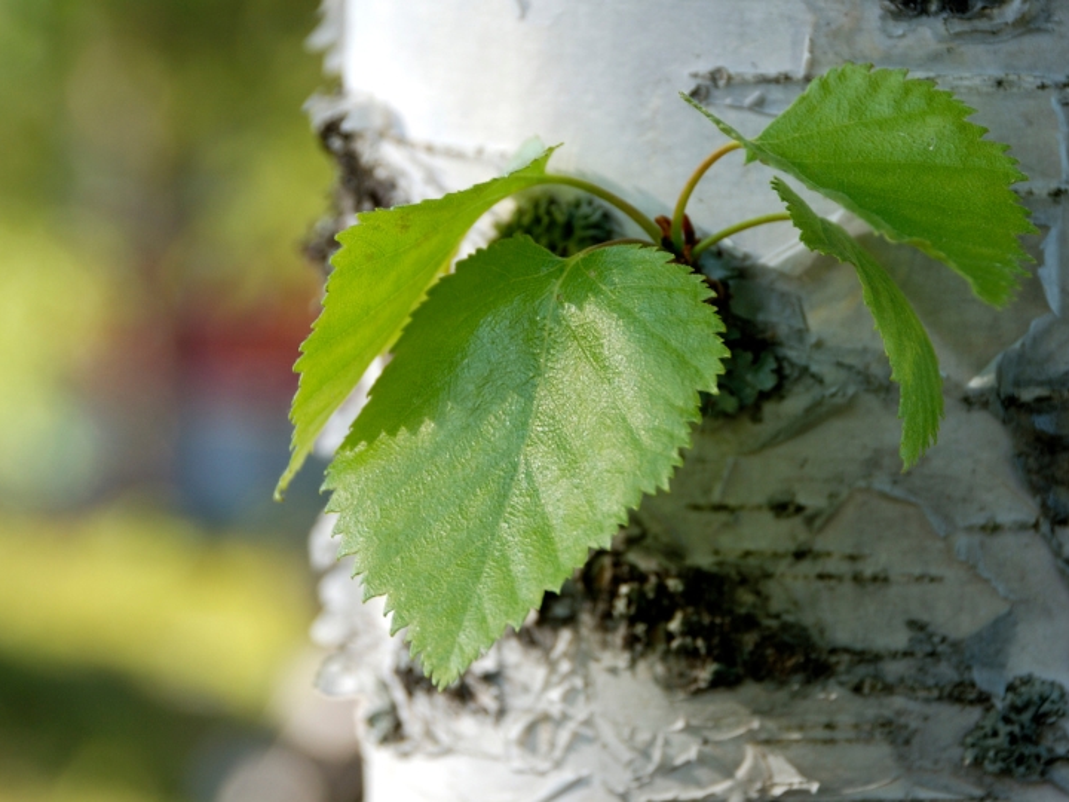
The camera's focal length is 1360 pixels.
By my estimate, the green leaf at pixel (520, 434) is six inches from the camera.
